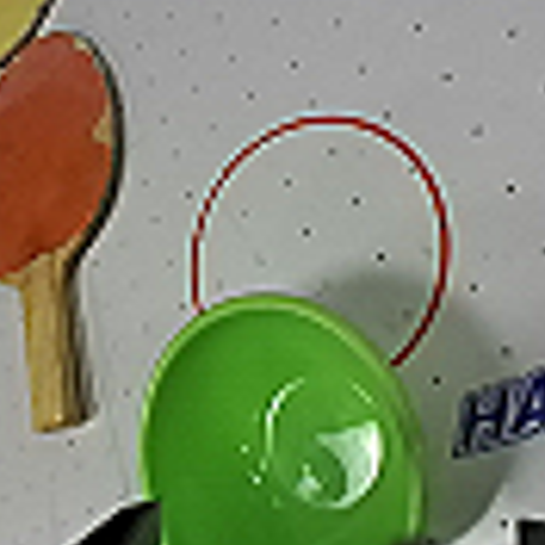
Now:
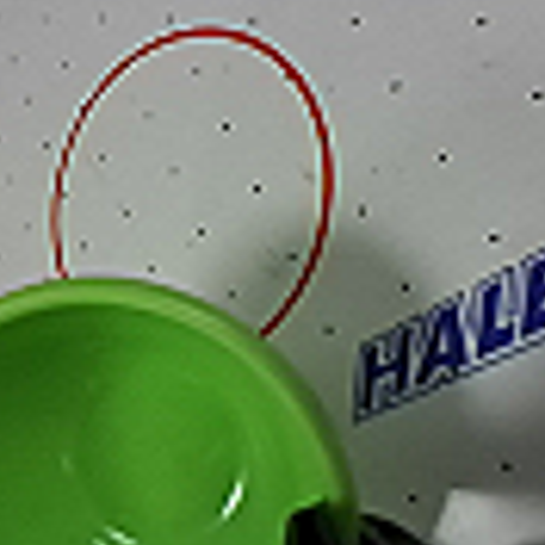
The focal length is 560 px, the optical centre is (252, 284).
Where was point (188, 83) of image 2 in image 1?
[325, 161]
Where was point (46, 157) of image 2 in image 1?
[189, 205]
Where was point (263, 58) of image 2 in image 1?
[394, 151]
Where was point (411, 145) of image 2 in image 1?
[520, 239]
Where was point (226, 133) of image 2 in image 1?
[356, 207]
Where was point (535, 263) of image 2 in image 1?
out of view
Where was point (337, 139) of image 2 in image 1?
[455, 225]
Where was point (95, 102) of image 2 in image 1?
[238, 164]
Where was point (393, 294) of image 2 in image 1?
[494, 357]
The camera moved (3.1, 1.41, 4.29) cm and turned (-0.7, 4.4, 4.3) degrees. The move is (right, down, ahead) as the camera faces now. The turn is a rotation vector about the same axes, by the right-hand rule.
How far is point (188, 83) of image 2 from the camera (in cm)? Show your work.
In image 1: (325, 161)
Lens distortion: small
Corrected for the turn = (325, 161) rotated by (0.7, -4.4, -4.3) degrees = (272, 151)
Parallax in x = 272 - 188 = 84 px
Pixels from centre = 272 - 252 = 20 px
Depth = (focal length * move right - pixels from centre * move ahead) / parallax = (560 * 3.1 - 20 * 4.29) / 84 = (1736 - 85.8) / 84 = 1650.2 / 84 = 19.6 cm
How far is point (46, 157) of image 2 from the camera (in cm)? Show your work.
In image 1: (189, 205)
Lens distortion: small
Corrected for the turn = (189, 205) rotated by (0.7, -4.4, -4.3) degrees = (139, 204)
Parallax in x = 139 - 46 = 93 px
Pixels from centre = 139 - 252 = -113 px
Depth = (focal length * move right - pixels from centre * move ahead) / parallax = (560 * 3.1 - (-113) * 4.29) / 93 = (1736 - (-484.77)) / 93 = 2220.77 / 93 = 23.9 cm
